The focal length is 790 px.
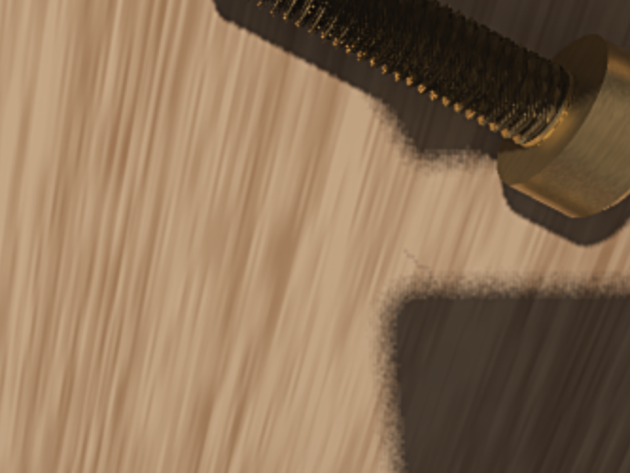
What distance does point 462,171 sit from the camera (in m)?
0.105

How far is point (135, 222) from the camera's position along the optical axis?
0.105 metres

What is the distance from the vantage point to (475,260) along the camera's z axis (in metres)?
0.110

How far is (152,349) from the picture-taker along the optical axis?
0.111m

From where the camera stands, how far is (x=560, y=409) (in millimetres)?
119

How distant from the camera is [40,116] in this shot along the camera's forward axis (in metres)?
0.099
